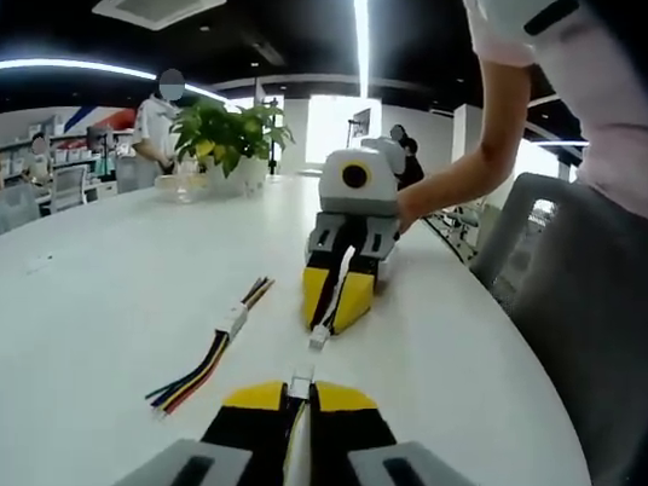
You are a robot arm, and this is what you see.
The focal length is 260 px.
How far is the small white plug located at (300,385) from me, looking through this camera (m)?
Close to 0.115 metres.
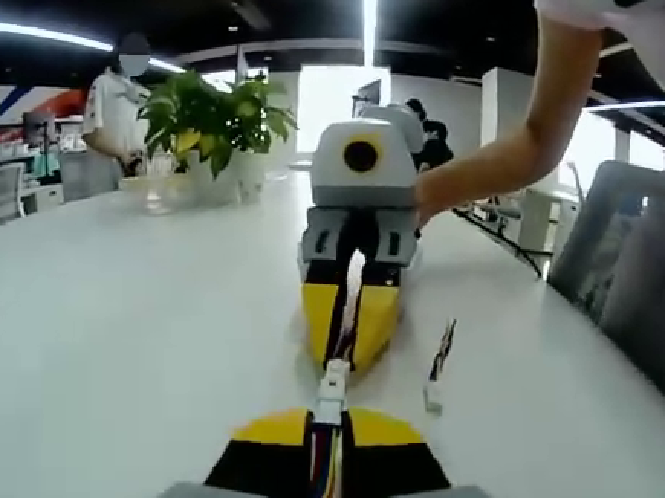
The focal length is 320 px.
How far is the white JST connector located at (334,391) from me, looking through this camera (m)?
Close to 0.130 metres.
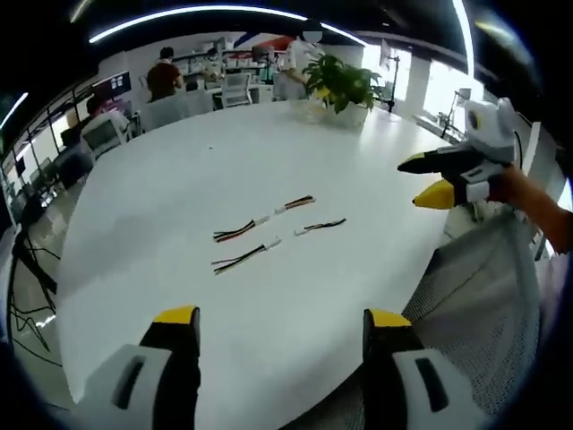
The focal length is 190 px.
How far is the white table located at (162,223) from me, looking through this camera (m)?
Close to 0.283 metres.
